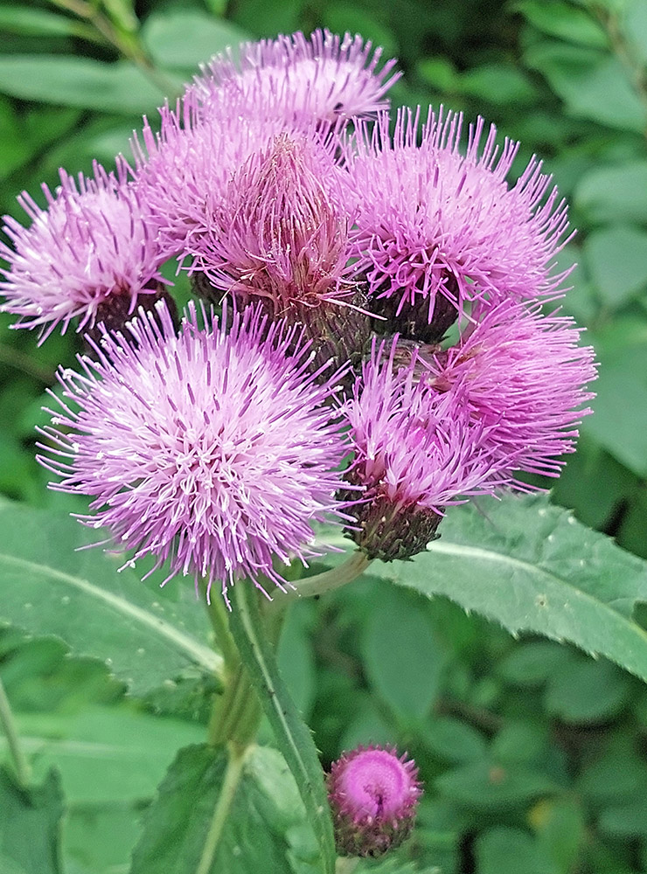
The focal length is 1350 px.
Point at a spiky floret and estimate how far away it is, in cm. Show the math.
Pixel: (202, 443)
Edge pixels: (60, 380), (344, 516)
Apparent span = √((344 − 60)² + (516 − 380)²) = 315 px
Physical span ≈ 3.9 cm
Distance = focal length × physical span ÷ apparent span = 1350 × 3.9 ÷ 315 = 16.7 cm
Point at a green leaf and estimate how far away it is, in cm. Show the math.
Pixel: (402, 655)
Edge pixels: (387, 591), (416, 717)
Apparent span = √((416 − 387)² + (717 − 591)²) = 129 px
Physical span ≈ 2.7 cm
Distance = focal length × physical span ÷ apparent span = 1350 × 2.7 ÷ 129 = 28.3 cm
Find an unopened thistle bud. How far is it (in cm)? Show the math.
Pixel: (372, 800)
Edge pixels: (364, 855), (381, 747)
Apparent span = √((381 − 364)² + (855 − 747)²) = 109 px
Physical span ≈ 1.5 cm
Distance = focal length × physical span ÷ apparent span = 1350 × 1.5 ÷ 109 = 18.6 cm
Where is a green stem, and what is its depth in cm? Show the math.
Pixel: (327, 579)
Edge pixels: (273, 604), (371, 558)
Apparent span = √((371 − 273)² + (604 − 558)²) = 108 px
Physical span ≈ 1.4 cm
Distance = focal length × physical span ÷ apparent span = 1350 × 1.4 ÷ 108 = 17.5 cm
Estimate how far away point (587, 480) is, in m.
0.289
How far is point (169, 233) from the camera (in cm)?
18.7
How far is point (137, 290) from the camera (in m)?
0.192
